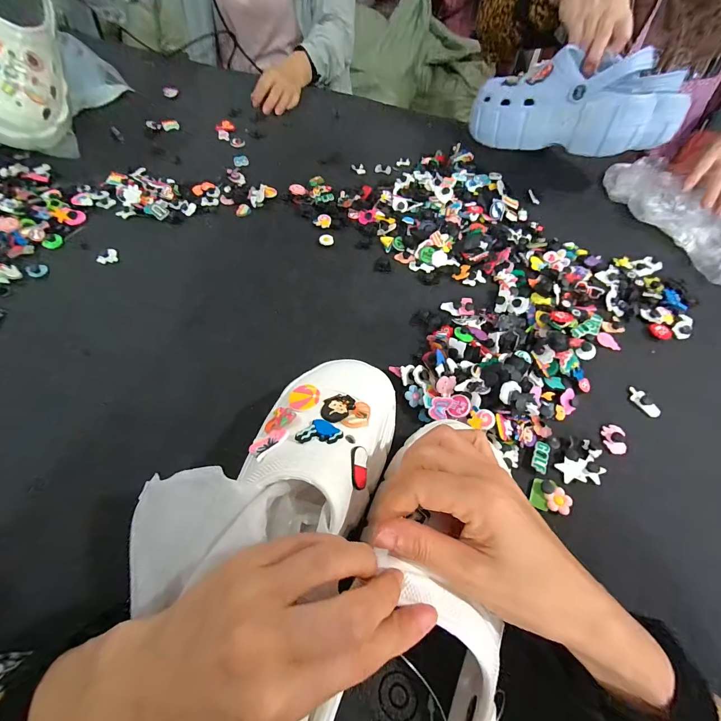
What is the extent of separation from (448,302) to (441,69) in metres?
1.771

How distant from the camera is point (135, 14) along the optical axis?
76.0cm

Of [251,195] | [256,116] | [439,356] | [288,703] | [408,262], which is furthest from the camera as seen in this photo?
[256,116]

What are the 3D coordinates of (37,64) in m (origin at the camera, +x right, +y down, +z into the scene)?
(-0.513, -0.469, 0.520)

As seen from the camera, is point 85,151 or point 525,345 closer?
point 525,345

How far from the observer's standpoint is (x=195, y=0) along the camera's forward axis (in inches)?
31.25

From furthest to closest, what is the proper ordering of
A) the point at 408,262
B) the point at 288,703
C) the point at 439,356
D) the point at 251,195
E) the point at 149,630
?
the point at 251,195 → the point at 408,262 → the point at 439,356 → the point at 149,630 → the point at 288,703

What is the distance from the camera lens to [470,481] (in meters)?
0.186

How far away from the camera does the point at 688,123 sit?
26.21 inches

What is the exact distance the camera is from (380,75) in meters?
1.330

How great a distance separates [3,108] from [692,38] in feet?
3.827

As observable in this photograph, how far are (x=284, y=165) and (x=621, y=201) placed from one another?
0.573 metres

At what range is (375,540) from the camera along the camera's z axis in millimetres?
185

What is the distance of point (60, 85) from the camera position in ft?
1.837

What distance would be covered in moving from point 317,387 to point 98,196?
1.689 feet

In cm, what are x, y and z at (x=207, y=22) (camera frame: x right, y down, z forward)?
(-38.1, -84.3, 81.8)

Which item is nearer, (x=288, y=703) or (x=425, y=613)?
(x=288, y=703)

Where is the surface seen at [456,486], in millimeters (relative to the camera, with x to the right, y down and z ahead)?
(54, 71, 186)

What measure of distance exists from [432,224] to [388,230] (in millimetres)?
67

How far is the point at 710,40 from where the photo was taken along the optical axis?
58.9 centimetres

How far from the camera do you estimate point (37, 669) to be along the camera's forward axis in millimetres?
177

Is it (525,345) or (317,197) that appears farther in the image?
(317,197)

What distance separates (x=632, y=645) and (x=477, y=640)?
7.5cm
